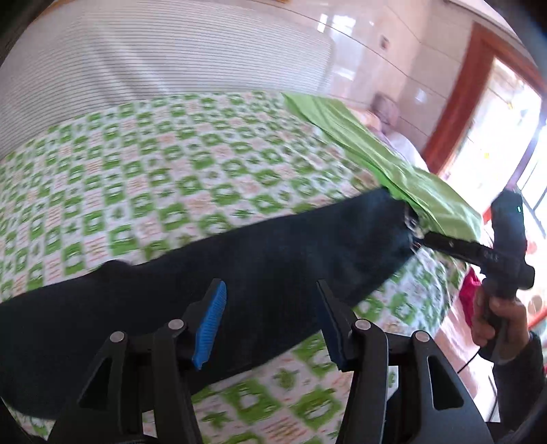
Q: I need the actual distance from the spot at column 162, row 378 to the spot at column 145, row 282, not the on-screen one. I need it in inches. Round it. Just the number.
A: 6
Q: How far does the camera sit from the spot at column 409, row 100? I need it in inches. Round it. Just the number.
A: 47
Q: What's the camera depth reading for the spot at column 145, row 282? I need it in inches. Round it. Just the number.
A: 7
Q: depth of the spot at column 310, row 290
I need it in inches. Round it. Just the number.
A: 8
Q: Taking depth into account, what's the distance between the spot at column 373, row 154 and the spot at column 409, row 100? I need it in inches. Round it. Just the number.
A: 55
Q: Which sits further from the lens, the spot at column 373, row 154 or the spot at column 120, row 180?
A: spot at column 373, row 154
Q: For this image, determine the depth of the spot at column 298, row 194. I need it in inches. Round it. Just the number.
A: 13
